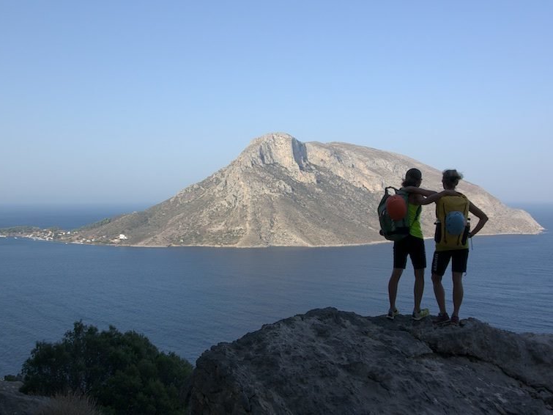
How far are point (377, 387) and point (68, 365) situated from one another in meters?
16.8

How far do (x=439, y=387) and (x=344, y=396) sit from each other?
0.91 m

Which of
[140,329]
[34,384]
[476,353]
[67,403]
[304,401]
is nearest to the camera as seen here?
[304,401]

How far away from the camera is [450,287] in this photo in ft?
234

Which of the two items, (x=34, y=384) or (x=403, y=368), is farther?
(x=34, y=384)

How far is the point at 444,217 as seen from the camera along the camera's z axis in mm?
5805

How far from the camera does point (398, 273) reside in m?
6.24

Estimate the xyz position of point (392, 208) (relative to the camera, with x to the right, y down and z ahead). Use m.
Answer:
(1.30, 0.01, 5.82)

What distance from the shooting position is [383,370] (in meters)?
4.59

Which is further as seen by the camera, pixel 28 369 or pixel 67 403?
pixel 28 369

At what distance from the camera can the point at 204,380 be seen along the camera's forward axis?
4215mm

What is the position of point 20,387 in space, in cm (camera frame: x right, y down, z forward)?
(-862, 607, 1748)

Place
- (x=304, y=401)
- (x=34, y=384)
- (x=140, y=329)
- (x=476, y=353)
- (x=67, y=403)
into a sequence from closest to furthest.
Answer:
(x=304, y=401)
(x=476, y=353)
(x=67, y=403)
(x=34, y=384)
(x=140, y=329)

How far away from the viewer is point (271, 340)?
15.9ft

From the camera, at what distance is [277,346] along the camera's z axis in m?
4.75

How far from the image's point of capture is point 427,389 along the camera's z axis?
448cm

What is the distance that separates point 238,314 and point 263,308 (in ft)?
13.4

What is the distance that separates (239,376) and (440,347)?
2.18m

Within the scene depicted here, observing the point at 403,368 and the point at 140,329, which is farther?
the point at 140,329

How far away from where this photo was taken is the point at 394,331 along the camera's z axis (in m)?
5.46

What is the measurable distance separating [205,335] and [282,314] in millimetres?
10537

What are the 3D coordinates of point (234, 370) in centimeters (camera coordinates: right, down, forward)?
(-34, 132, 420)

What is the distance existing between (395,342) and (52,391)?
1504cm
